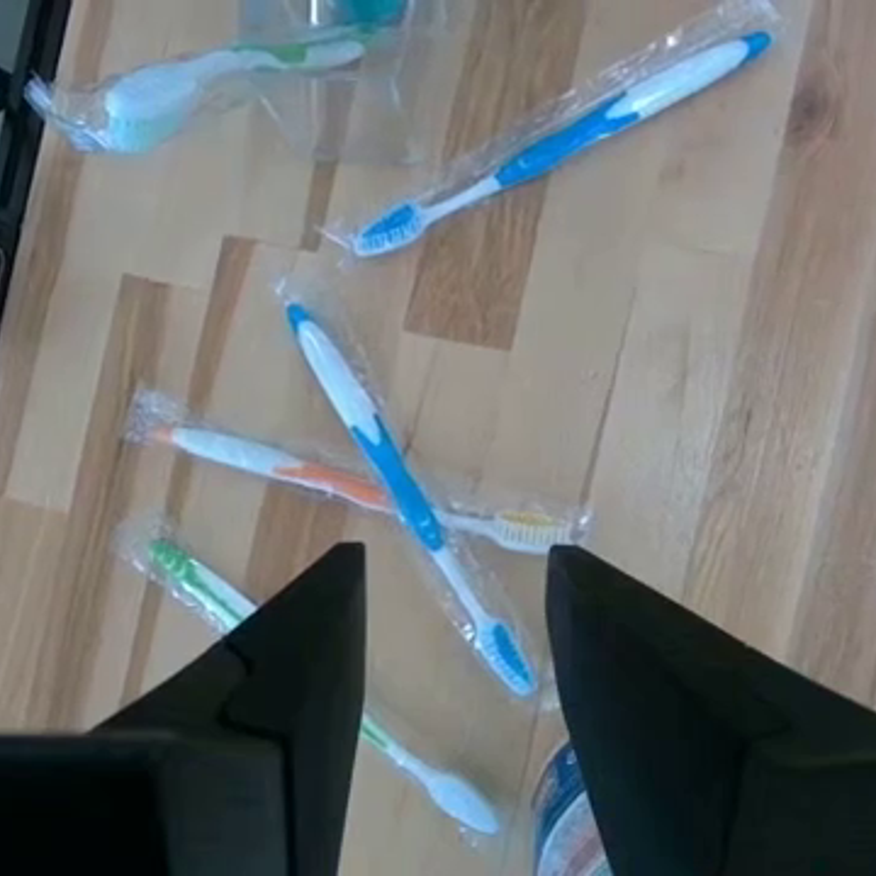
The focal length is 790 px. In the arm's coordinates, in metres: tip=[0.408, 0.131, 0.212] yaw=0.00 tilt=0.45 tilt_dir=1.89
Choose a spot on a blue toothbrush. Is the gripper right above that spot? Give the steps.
Blue toothbrush: at (492, 641)
Spot straight below the gripper: (487, 521)
Offset right in the picture ≈ 0.002 m
Offset up in the picture ≈ -0.049 m
Picture right, in the arm's axes = (cos(yaw), sin(yaw)) = (cos(0.00), sin(0.00)) = (1.000, 0.000)
Picture up, in the arm's axes = (-sin(yaw), cos(yaw)) = (0.000, 1.000)
Move = offset right × picture right + offset up × picture up = 0.002 × (1.000, 0.000) + (-0.049) × (0.000, 1.000) = (0.002, -0.049) m
Target = tip + move = (0.408, 0.131) + (0.002, -0.049) = (0.410, 0.082) m
Distance to move = √(0.002² + (-0.049)²) = 0.049 m
Lined up (within 0.02 m)? 0.049 ≥ 0.02, so no
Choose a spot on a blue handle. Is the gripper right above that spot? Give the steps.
Blue handle: at (594, 125)
Spot straight below the gripper: (487, 521)
Offset right in the picture ≈ 0.044 m
Offset up in the picture ≈ 0.160 m
Picture right, in the arm's axes = (cos(yaw), sin(yaw)) = (cos(0.00), sin(0.00)) = (1.000, 0.000)
Picture up, in the arm's axes = (-sin(yaw), cos(yaw)) = (0.000, 1.000)
Move = offset right × picture right + offset up × picture up = 0.044 × (1.000, 0.000) + 0.160 × (0.000, 1.000) = (0.044, 0.160) m
Target = tip + move = (0.408, 0.131) + (0.044, 0.160) = (0.452, 0.291) m
Distance to move = √(0.044² + 0.160²) = 0.166 m
Lined up (within 0.02 m)? 0.166 ≥ 0.02, so no
